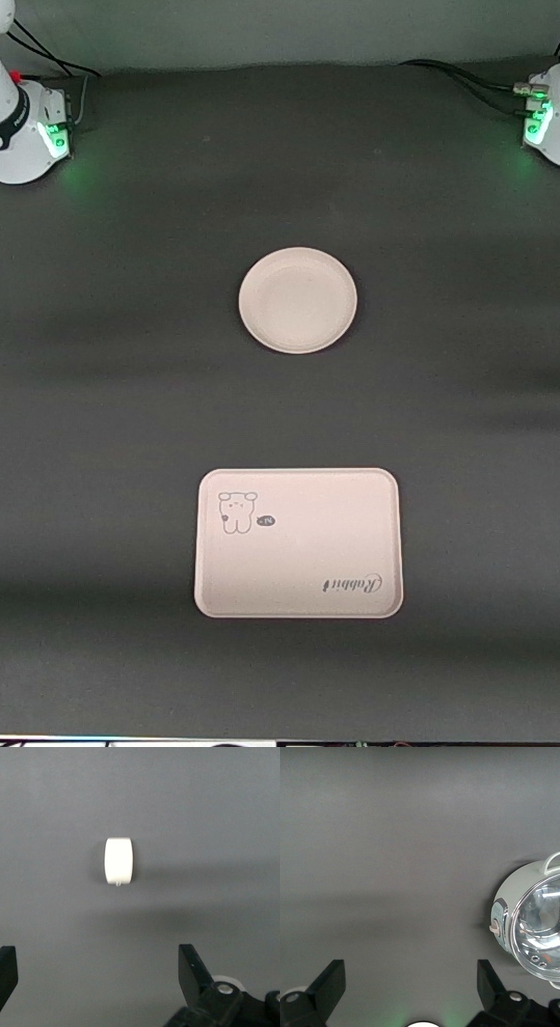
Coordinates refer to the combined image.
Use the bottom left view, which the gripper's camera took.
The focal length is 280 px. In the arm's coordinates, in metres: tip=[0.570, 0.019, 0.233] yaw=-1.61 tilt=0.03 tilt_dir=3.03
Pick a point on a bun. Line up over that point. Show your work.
Bun: pixel (119, 861)
Going straight down, the gripper lands at: (109, 882)
Error right in the picture ≈ 0.015 m
Error up in the picture ≈ 0.032 m
Picture right, in the arm's axes = (cos(yaw), sin(yaw)) = (cos(-1.61), sin(-1.61)) = (-0.039, -0.999)
Picture up, in the arm's axes = (-sin(yaw), cos(yaw)) = (0.999, -0.039)
Move = error right × picture right + error up × picture up = 0.015 × (-0.039, -0.999) + 0.032 × (0.999, -0.039) = (0.031, -0.016) m
Goal = tip + move = (0.570, 0.019) + (0.031, -0.016) = (0.601, 0.003) m
Length of the move = √(0.031² + (-0.016)²) = 0.035 m
Already lined up (within 0.02 m)? 0.035 ≥ 0.02, so no
